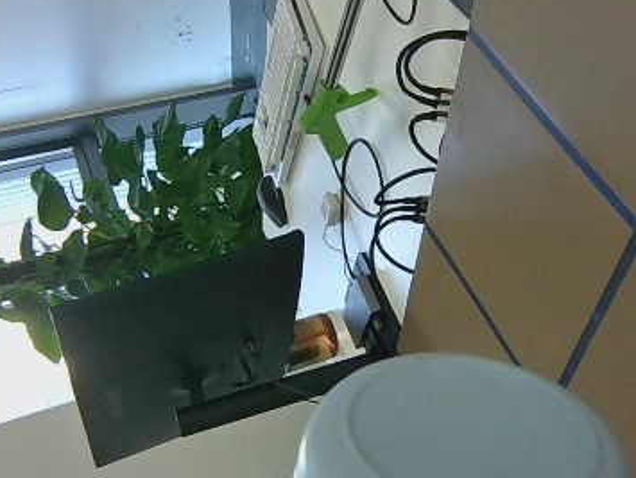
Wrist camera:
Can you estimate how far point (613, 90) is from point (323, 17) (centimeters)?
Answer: The distance is about 71.2 cm.
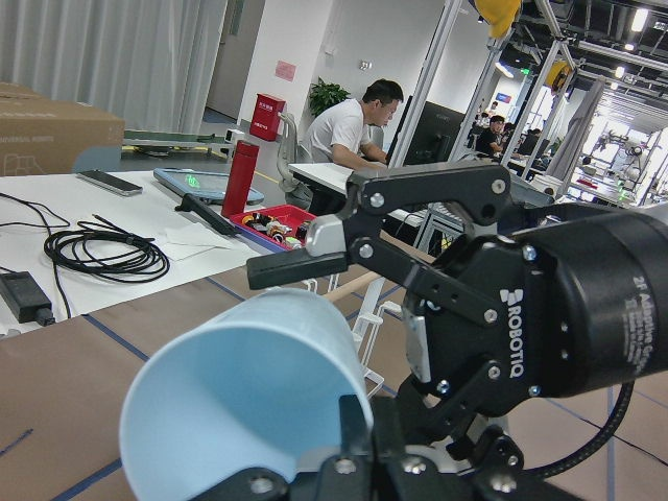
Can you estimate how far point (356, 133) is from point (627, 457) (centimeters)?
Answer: The distance is about 220.6 cm.
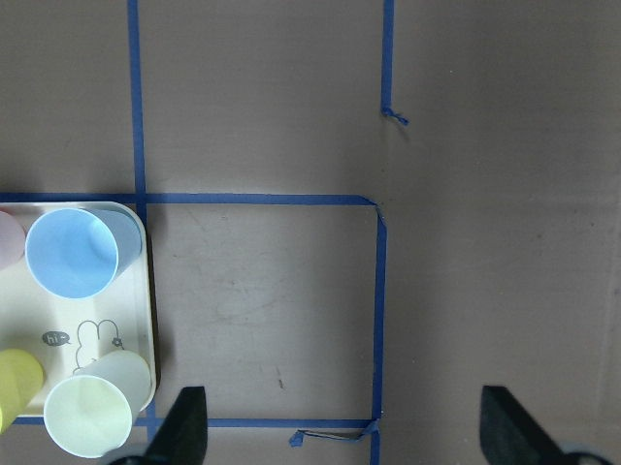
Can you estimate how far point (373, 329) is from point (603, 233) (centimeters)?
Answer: The distance is about 25.4 cm.
